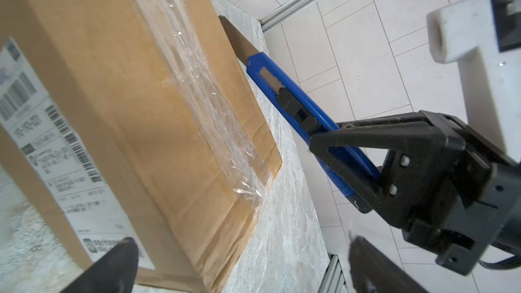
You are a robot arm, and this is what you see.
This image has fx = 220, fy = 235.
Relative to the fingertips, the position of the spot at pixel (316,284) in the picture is lower.
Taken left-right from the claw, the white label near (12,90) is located 11.7 cm left.
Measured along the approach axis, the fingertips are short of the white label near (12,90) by 4.8 cm.
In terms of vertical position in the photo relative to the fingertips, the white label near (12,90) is further up.
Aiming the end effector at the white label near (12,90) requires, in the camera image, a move up.
